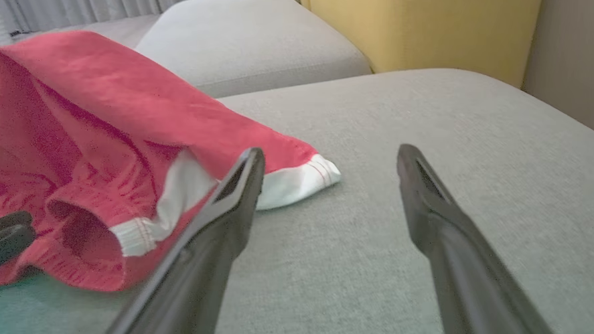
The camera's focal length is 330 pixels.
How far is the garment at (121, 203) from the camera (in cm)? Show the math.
Actual size ≈ 14.7 cm
Edge pixels: (79, 286), (184, 82)
Size in pixels = √((184 - 79)² + (286 - 82)²) = 229 px
Distance = focal length × actual size / size in pixels = 330 × 14.7 / 229 = 21.2 cm
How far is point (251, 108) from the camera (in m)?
0.418
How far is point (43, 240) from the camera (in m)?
0.203
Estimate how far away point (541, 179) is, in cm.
27.2
